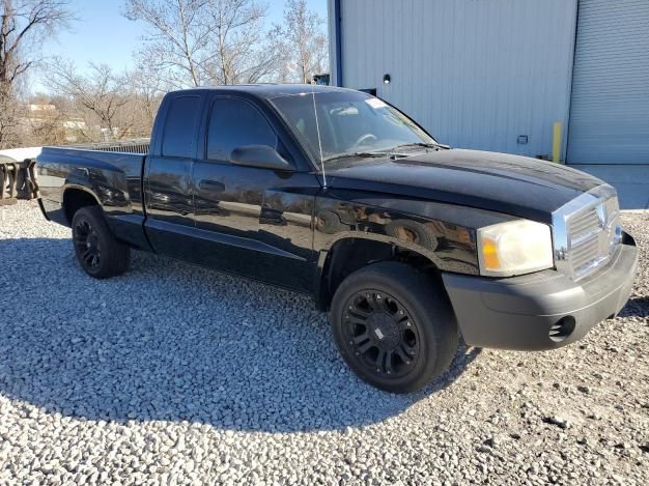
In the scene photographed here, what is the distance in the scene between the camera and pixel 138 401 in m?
3.18

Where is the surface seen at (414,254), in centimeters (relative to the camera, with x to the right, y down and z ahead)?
(56, 7, 322)

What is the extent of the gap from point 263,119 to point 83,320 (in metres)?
2.31

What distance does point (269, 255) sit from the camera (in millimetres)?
3748

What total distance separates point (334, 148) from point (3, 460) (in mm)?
2695

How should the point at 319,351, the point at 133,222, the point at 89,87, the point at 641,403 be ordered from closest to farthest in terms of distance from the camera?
1. the point at 641,403
2. the point at 319,351
3. the point at 133,222
4. the point at 89,87

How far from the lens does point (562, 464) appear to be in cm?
252

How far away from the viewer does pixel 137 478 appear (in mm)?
2519

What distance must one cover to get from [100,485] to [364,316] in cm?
167

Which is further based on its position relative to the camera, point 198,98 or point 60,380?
point 198,98

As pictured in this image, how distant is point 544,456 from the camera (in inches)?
102

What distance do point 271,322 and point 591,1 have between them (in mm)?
11517

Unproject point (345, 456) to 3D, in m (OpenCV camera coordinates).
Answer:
(0.11, 1.09, 2.64)

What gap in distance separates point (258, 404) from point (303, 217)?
122cm

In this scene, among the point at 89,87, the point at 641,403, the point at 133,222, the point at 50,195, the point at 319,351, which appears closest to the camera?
the point at 641,403

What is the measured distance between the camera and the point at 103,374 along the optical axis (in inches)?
138

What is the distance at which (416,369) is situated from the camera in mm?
3032

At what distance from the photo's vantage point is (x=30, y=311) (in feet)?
15.3

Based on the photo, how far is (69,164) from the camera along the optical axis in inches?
215

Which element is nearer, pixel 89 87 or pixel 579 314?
pixel 579 314

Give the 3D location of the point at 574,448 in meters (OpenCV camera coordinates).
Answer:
(1.27, 1.04, 2.64)

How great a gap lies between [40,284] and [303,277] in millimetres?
3295
